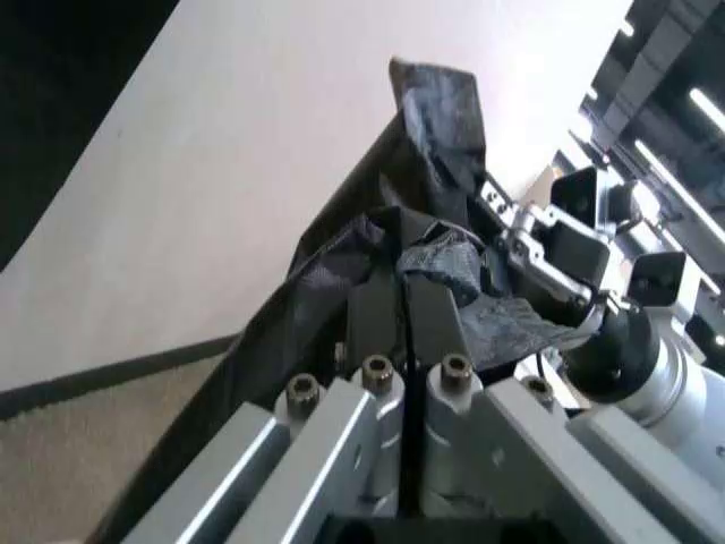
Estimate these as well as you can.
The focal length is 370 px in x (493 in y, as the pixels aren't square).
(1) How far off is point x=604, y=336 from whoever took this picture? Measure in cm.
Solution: 26.8
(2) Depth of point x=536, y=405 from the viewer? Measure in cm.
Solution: 7.4
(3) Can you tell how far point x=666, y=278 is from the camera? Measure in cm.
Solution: 31.1
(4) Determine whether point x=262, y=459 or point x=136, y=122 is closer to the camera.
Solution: point x=262, y=459
